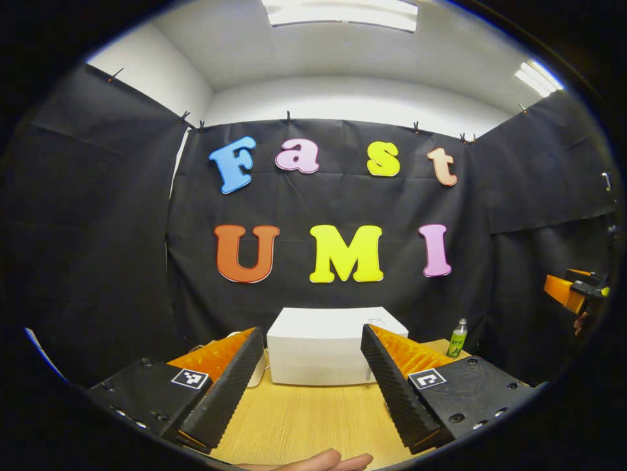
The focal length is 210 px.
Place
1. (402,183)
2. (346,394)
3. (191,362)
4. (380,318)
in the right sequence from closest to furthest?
(191,362)
(346,394)
(380,318)
(402,183)

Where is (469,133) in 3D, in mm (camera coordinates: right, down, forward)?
(1140, -850, 1028)

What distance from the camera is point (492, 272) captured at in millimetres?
847

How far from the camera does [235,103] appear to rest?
1059 millimetres

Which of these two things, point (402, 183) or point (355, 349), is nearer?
point (355, 349)

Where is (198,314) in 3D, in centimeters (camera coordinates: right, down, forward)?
(-56.5, 43.5, 84.4)

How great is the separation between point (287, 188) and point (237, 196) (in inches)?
9.93

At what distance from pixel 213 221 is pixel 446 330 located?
4.414 ft

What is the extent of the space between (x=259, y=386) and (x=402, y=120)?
1665 mm

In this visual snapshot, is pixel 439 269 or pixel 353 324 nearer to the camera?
pixel 353 324

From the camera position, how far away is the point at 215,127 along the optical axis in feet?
3.274

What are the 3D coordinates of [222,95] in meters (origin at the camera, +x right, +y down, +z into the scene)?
(-0.661, -1.149, 1.081)

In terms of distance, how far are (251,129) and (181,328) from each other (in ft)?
4.163

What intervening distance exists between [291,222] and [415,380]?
2.996 feet

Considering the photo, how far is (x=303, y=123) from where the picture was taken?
1.030 meters

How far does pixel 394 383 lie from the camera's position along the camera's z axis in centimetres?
7.0

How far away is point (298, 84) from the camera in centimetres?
109.9

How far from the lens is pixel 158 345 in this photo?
0.643 m

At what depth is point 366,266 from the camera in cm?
90.8

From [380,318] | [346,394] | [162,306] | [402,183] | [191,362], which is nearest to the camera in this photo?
[191,362]

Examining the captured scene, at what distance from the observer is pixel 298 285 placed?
901 millimetres

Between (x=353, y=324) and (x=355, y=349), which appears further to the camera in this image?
(x=353, y=324)

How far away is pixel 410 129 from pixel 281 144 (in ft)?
2.569
